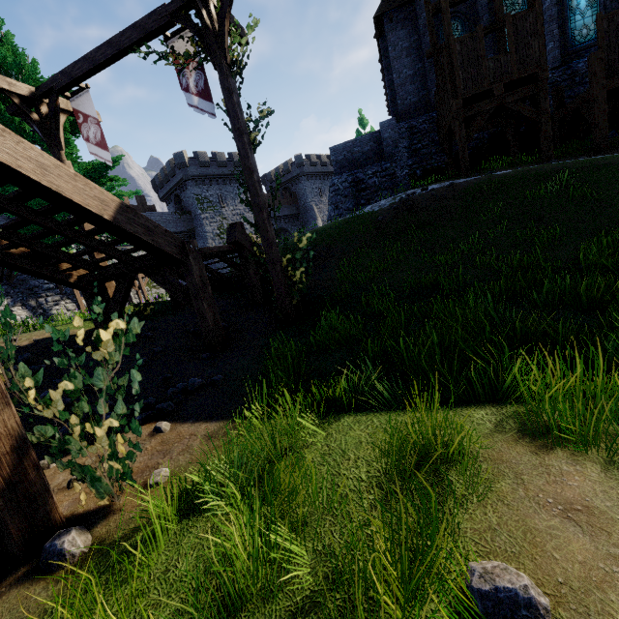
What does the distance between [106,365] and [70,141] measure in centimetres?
1200

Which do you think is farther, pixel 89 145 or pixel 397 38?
pixel 397 38

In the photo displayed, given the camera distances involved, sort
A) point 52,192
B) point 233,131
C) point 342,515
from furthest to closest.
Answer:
1. point 233,131
2. point 52,192
3. point 342,515

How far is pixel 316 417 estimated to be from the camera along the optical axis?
11.4 ft

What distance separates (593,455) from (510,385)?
0.86 meters

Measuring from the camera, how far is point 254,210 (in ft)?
24.8

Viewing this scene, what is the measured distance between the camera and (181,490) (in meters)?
2.62

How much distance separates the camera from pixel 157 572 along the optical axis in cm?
206

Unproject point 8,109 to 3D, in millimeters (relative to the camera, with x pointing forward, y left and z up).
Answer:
(8984, 8746, 5798)

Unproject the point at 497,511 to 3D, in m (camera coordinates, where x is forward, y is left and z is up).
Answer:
(1.91, -1.16, -1.24)

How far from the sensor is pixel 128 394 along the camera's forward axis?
5449mm

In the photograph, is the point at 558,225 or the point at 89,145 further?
the point at 89,145

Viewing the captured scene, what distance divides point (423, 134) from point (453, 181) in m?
8.57

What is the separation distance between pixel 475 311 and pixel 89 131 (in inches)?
447

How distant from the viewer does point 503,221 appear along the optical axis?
8867 mm

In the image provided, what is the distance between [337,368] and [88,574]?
343 centimetres

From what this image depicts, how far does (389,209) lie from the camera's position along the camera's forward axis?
1195 centimetres

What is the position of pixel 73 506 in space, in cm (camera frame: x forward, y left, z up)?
(294, 223, -187)

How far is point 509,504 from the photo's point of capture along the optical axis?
1.93 meters

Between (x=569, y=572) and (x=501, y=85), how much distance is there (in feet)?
51.7

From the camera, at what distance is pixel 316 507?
2.24 meters

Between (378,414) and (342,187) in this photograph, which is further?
(342,187)

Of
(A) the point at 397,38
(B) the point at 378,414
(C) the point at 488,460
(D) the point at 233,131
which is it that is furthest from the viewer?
(A) the point at 397,38
